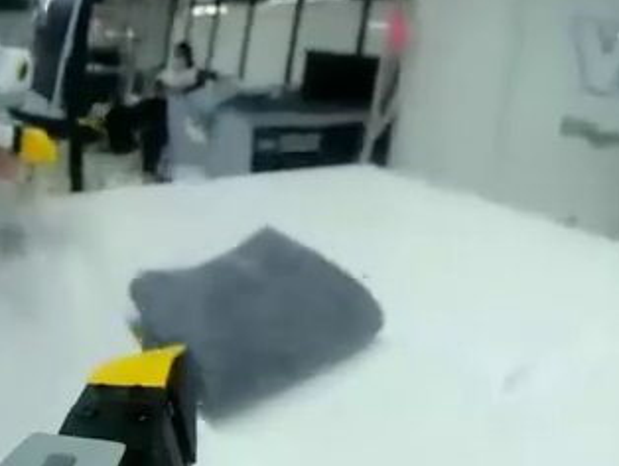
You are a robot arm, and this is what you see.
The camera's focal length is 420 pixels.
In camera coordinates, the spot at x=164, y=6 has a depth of 527.6 cm.
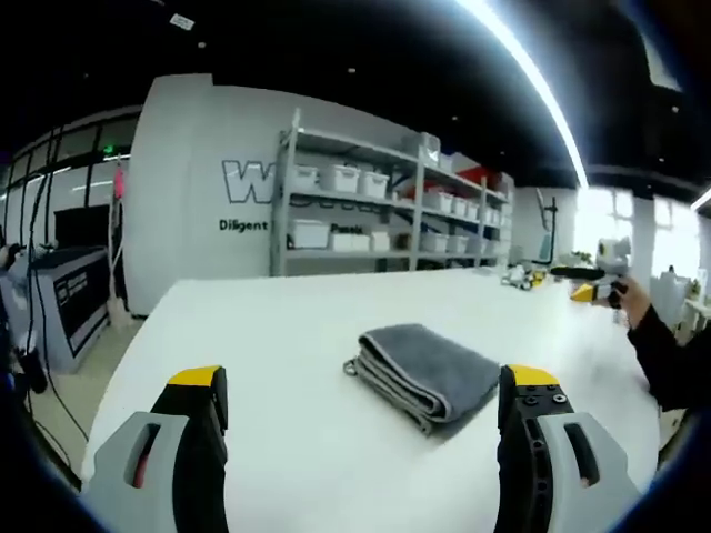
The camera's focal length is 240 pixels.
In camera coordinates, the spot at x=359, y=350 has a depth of 42.6 cm.
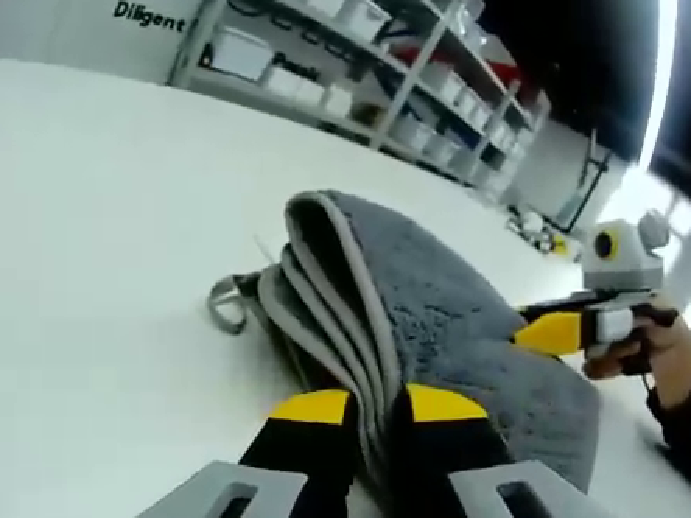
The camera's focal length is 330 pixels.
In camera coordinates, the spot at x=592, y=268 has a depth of 25.1 cm.
